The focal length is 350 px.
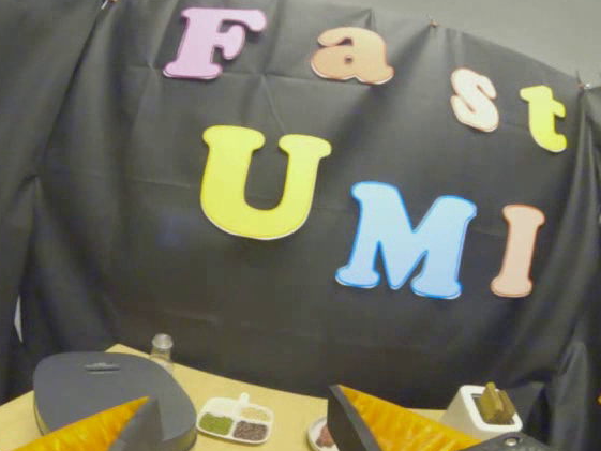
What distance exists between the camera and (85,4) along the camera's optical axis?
857 millimetres

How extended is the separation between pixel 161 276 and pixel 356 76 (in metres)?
0.93

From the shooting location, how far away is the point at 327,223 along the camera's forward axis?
95.8 cm

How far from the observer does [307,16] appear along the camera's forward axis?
0.97 m

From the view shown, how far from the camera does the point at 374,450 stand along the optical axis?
0.331ft

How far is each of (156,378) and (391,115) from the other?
0.98 meters

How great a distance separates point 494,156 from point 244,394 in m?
1.10

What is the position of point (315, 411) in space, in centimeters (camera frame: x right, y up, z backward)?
(6.4, -57.6, -81.1)

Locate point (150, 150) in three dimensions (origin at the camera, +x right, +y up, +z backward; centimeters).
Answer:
(-45.2, 26.6, -95.1)

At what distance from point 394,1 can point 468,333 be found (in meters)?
2.62

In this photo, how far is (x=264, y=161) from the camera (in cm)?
96.3

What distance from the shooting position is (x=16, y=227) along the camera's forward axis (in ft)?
2.69

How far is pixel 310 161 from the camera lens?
0.95 m

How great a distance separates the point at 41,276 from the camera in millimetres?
891

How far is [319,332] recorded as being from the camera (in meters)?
0.97

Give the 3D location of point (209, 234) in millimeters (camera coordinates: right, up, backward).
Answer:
(-259, -28, -949)

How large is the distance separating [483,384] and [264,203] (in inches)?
41.69

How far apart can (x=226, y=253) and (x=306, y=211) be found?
0.868 ft
